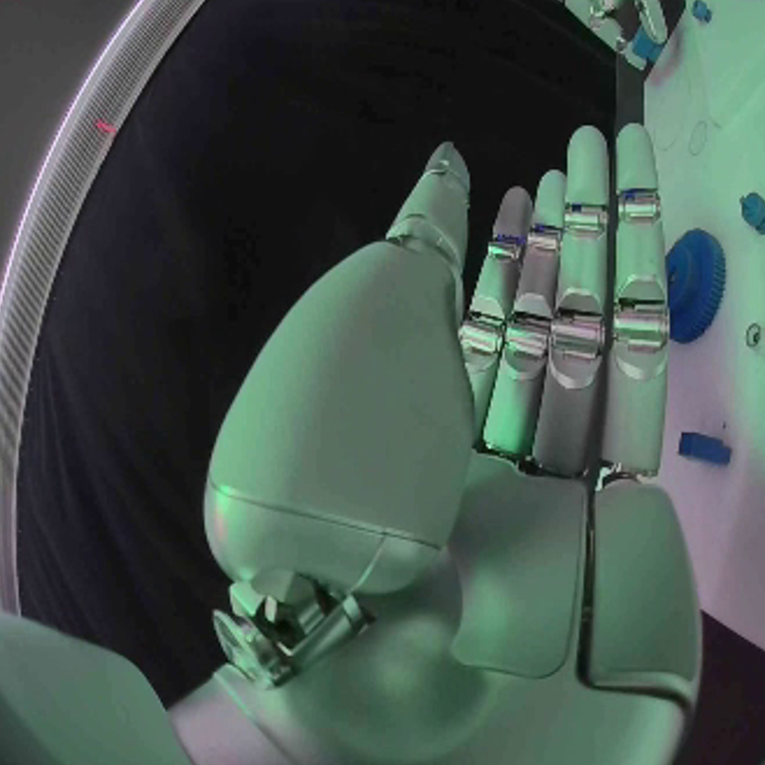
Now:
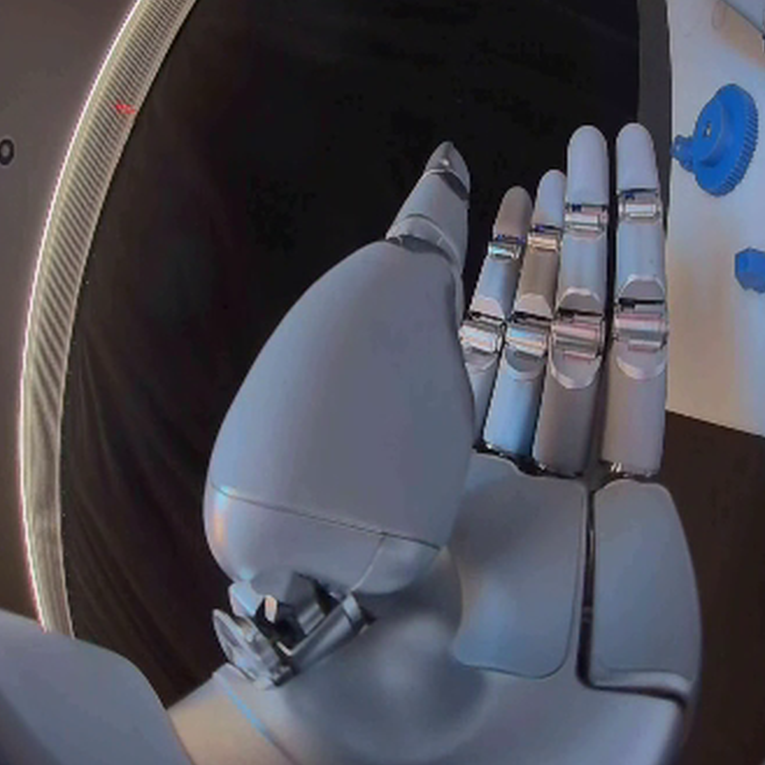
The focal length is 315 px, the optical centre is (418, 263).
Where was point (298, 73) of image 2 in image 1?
[277, 118]
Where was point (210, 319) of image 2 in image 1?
[172, 358]
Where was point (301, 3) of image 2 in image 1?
[287, 45]
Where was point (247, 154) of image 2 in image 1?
[220, 195]
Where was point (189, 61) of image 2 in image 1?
[173, 85]
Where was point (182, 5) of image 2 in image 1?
[173, 25]
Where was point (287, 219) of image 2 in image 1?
[254, 269]
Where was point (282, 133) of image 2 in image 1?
[256, 179]
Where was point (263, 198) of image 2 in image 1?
[233, 243]
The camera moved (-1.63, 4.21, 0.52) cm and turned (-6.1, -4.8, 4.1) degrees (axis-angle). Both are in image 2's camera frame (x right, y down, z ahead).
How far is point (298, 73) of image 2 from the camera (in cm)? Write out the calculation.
In image 1: (277, 118)
Lens distortion: too large to triangulate
Depth ≈ 73.9 cm
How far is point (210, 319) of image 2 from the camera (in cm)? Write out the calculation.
In image 1: (172, 358)
Lens distortion: too large to triangulate
Depth ≈ 63.0 cm
